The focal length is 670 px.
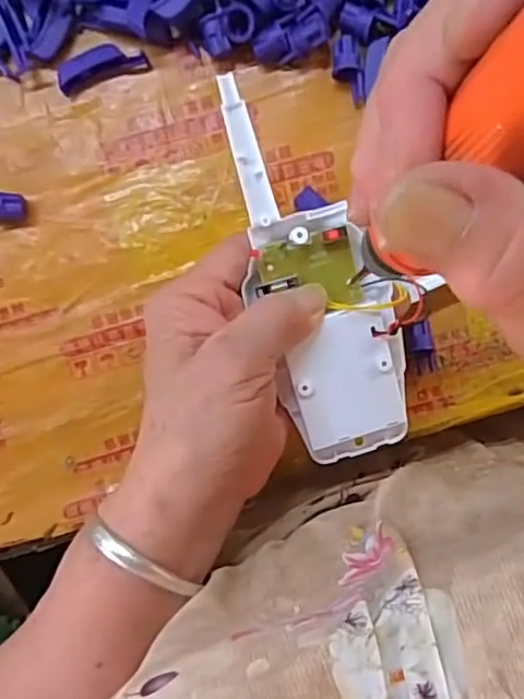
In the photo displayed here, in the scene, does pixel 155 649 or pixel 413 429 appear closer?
pixel 155 649

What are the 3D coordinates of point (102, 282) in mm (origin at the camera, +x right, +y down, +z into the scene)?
(-78, -30, 353)

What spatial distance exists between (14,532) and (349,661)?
208mm

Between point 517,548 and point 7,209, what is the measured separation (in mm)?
280

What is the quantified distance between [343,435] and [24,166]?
20.3cm

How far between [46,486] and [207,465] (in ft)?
0.427

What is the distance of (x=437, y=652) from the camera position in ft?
0.671

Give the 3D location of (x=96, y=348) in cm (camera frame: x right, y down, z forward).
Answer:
(-8.2, 0.3, 35.4)

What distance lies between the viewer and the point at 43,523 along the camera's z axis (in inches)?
13.72

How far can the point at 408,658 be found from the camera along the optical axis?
207mm

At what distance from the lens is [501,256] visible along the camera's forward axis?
124 millimetres

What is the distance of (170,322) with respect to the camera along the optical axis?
280 mm

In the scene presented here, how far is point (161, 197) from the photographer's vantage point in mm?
351

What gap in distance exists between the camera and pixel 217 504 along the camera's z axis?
0.278m

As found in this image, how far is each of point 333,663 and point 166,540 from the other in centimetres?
9.0

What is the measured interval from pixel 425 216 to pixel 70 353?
0.865ft

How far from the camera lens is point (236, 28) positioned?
0.336 metres

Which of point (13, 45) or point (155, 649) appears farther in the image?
point (13, 45)

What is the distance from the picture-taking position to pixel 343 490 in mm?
335

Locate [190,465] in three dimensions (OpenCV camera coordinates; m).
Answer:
(-0.027, 0.047, 0.262)
